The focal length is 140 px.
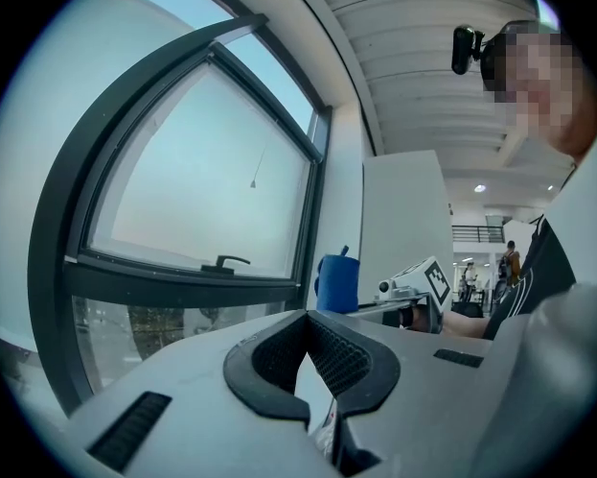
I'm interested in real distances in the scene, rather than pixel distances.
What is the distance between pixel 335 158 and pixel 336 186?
0.735 feet

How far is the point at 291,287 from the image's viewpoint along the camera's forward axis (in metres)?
0.739

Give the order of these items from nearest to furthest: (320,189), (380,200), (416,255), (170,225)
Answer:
(170,225), (416,255), (380,200), (320,189)

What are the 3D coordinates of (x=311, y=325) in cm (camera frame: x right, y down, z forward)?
(0.9, 6.2, 9.4)

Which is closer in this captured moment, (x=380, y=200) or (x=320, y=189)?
(x=380, y=200)

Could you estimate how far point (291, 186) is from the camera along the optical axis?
785 mm

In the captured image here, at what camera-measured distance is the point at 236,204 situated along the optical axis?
522mm

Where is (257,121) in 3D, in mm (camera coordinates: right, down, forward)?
(-192, -536, 546)

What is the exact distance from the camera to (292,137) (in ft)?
2.243

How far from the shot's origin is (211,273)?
1.383ft

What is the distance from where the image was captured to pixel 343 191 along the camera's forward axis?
31.01 inches

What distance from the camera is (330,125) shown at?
3.191ft

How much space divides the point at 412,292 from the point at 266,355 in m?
0.186

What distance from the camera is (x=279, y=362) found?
0.237 ft

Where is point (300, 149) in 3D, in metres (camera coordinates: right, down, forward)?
(0.008, -0.517, 0.758)

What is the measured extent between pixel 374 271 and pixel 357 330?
63.3cm

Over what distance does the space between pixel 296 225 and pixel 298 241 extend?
0.307ft

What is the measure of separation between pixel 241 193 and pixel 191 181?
0.622 feet

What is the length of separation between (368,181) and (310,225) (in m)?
0.407

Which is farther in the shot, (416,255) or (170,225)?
(416,255)

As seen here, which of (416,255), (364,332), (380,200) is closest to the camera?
(364,332)

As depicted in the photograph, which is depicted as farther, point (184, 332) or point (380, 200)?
point (380, 200)

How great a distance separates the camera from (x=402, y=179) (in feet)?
2.028
